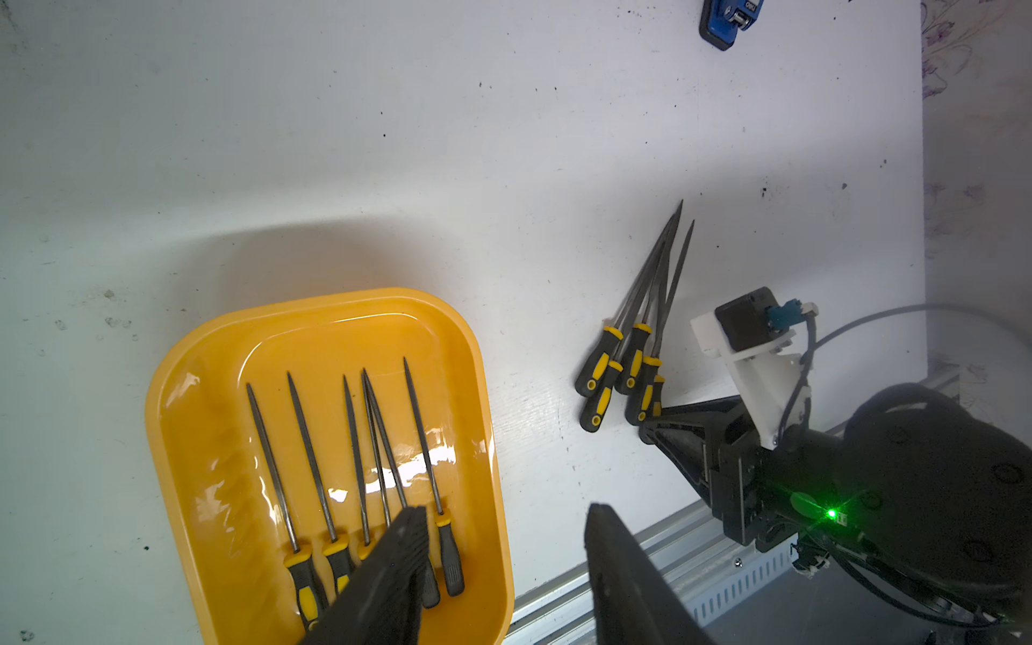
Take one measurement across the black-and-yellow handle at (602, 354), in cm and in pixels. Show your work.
Real size ≈ 6.3 cm
Edge pixels: (581, 395), (616, 328)
Size in the image = √((616 − 581)² + (395 − 328)²) = 76 px
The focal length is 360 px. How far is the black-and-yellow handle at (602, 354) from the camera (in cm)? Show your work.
Depth = focal length × real size / size in the image = 360 × 6.3 / 76 = 29.8 cm
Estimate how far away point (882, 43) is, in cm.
41.2
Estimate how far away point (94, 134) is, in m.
0.205
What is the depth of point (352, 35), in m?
0.241
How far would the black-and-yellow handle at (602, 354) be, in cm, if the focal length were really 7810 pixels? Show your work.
Depth = focal length × real size / size in the image = 7810 × 6.3 / 76 = 647.4 cm
